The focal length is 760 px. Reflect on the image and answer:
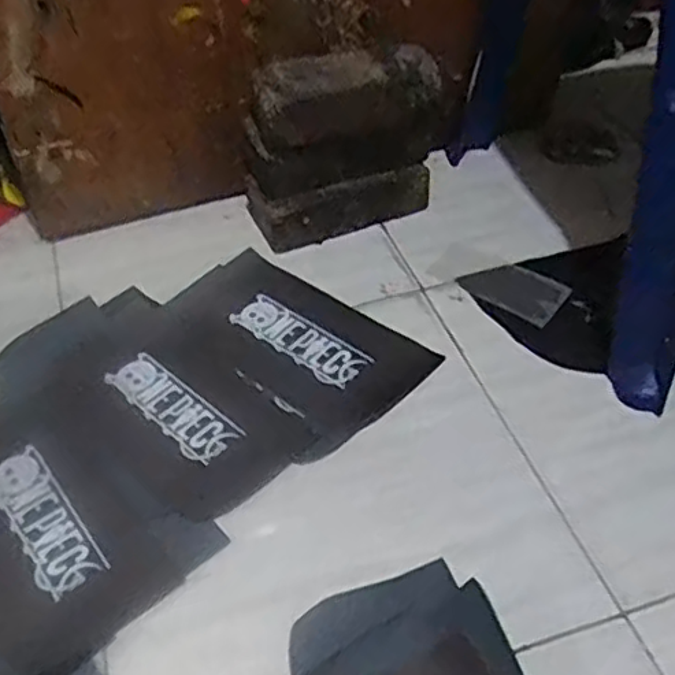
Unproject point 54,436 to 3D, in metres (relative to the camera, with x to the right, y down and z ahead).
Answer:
(-0.274, 0.095, 0.724)

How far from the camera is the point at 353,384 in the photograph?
0.765 meters

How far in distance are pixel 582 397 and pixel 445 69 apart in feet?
1.492

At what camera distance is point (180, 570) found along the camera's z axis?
632 mm

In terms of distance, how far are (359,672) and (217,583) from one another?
0.137 meters

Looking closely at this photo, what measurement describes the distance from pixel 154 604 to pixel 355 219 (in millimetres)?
503

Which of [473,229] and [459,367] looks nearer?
[459,367]

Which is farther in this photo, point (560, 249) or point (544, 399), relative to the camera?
point (560, 249)

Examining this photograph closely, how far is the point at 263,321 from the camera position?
823 mm

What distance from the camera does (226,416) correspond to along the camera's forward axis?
0.741 metres

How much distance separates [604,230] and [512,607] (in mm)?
525

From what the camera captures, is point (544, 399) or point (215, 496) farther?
point (544, 399)

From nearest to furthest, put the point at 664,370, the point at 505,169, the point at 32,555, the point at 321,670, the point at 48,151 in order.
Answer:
1. the point at 321,670
2. the point at 32,555
3. the point at 664,370
4. the point at 48,151
5. the point at 505,169

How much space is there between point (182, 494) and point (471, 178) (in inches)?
21.61

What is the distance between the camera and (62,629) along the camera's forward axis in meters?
0.596

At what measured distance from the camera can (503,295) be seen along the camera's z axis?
33.18 inches

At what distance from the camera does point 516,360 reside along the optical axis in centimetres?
77.6

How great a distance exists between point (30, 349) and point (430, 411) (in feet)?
1.377

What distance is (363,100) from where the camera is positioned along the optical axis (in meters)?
0.856

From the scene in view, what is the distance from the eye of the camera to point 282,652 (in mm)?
581

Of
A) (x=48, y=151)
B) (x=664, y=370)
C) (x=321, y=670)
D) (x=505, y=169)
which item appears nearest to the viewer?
(x=321, y=670)

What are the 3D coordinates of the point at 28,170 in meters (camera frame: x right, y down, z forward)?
(-0.347, -0.187, 0.841)

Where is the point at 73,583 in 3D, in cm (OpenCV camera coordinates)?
(-22.1, 20.6, 62.3)
